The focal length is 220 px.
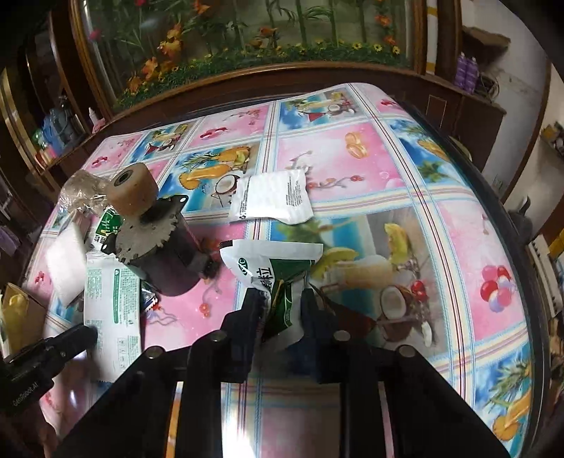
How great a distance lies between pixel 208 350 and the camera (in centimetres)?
6.7

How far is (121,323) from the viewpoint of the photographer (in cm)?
13.9

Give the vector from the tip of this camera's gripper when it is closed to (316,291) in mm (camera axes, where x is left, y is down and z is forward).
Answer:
(-24, 0, 17)

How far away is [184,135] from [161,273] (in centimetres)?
31.5

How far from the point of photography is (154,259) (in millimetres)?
120

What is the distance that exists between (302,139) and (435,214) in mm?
186

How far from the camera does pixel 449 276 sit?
0.410 ft

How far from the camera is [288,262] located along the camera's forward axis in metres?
0.123

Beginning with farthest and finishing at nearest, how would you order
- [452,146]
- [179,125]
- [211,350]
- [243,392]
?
[179,125] > [452,146] > [243,392] > [211,350]

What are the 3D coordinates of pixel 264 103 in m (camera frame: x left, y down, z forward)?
(0.031, -0.268, 0.370)

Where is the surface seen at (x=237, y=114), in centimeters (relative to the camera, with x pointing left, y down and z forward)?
(8.0, -23.4, 35.7)

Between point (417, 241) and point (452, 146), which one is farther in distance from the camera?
point (452, 146)

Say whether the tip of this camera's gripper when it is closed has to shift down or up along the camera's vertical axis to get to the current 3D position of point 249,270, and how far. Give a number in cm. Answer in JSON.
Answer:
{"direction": "up", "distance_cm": 1.9}

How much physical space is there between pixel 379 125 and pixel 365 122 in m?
0.021

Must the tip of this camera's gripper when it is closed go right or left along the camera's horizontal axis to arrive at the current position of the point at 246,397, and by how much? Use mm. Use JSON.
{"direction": "left", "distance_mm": 22}

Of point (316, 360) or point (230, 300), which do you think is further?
point (230, 300)

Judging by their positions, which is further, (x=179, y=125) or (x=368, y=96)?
(x=179, y=125)

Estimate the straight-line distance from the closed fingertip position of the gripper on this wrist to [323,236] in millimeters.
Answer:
67

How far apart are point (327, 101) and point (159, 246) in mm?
337

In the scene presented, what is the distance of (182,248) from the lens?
0.445ft

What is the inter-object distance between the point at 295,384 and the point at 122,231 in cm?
15.9

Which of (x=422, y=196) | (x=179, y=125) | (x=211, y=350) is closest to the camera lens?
(x=211, y=350)

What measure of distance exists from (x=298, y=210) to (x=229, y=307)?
0.316 ft

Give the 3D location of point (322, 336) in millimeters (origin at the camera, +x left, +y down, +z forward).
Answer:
(-17, 38, 78)

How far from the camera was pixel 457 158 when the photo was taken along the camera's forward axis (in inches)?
7.62

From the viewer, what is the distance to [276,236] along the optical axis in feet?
0.587

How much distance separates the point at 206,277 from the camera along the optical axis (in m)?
0.153
